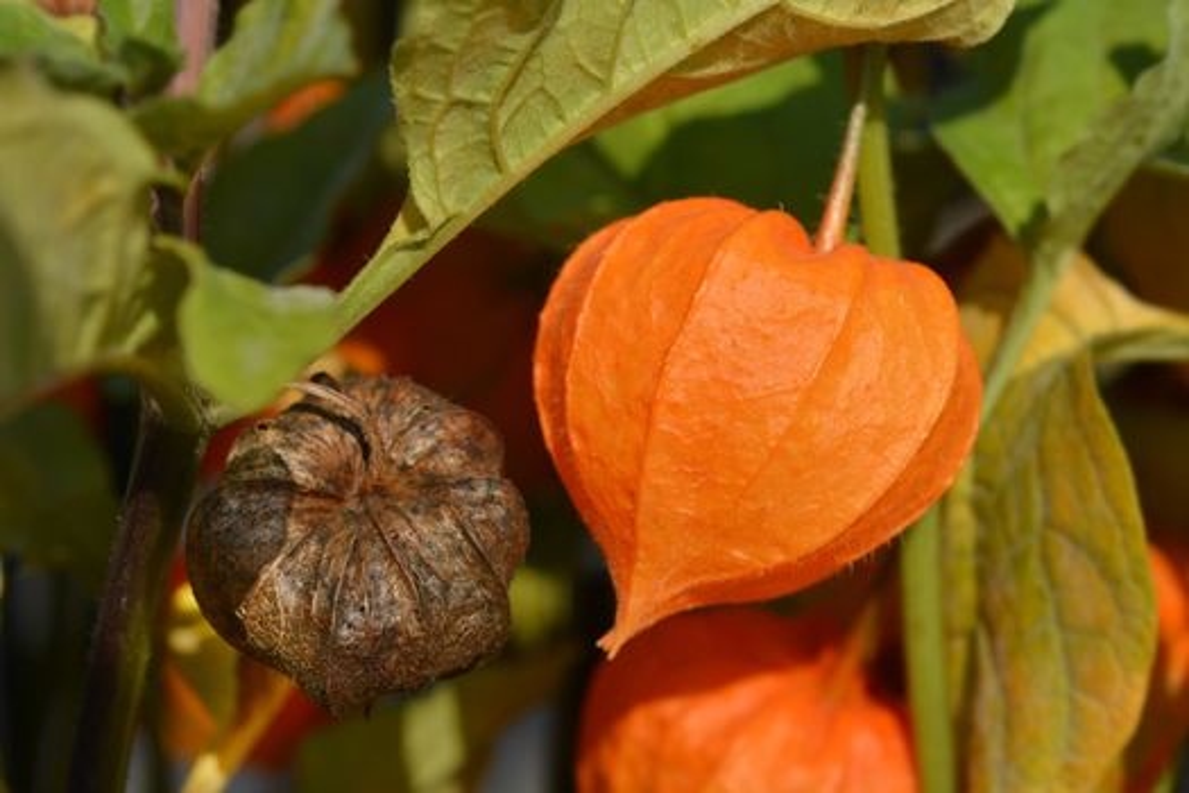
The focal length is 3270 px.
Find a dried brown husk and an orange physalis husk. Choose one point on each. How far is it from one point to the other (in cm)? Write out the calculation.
Dried brown husk: at (363, 540), depth ≈ 35.6 cm
Orange physalis husk: at (743, 402), depth ≈ 35.4 cm
Offset in the image plane ≈ 4.4 cm
Depth offset = 35.6 − 35.4 = 0.2 cm
Distance = √(offset in the image plane² + depth offset²) = √(4.4² + 0.2²) = 4.4 cm
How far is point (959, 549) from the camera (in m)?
0.428
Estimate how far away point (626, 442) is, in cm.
35.9
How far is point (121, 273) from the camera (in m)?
0.308
